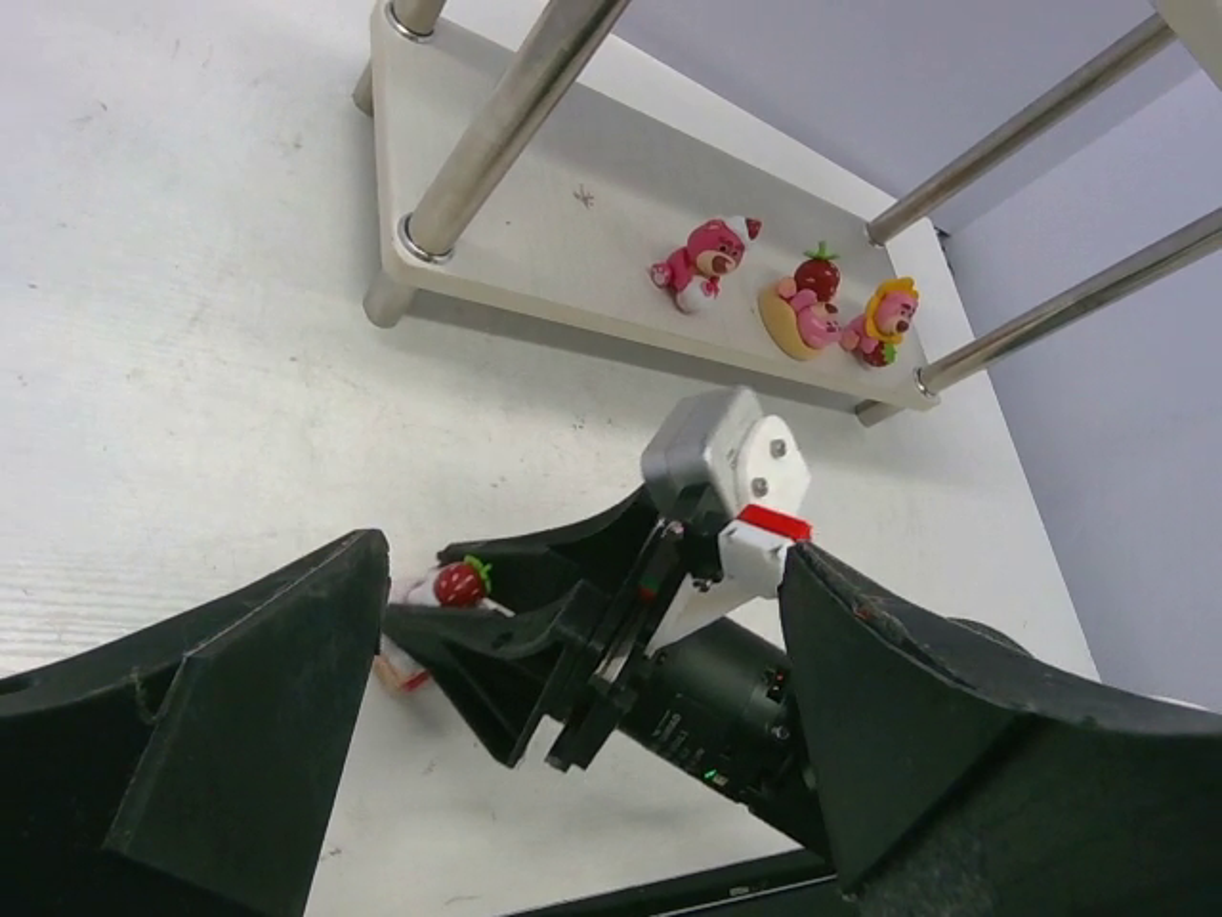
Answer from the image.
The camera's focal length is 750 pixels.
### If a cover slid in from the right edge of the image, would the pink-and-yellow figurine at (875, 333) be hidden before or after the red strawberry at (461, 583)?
Before.

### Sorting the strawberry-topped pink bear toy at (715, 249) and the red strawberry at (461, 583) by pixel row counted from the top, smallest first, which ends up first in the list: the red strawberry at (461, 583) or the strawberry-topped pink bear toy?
The strawberry-topped pink bear toy.

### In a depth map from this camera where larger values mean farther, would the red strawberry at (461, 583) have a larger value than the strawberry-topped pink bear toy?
No.

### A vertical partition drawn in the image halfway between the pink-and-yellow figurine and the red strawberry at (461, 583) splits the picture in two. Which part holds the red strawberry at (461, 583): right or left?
Left.

